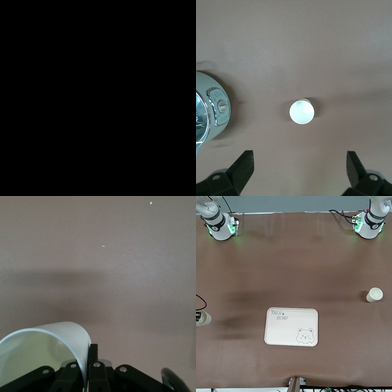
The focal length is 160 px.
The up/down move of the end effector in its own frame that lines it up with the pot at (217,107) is 1.1 centimetres up.
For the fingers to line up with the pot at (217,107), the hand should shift 27.2 centimetres to the left.
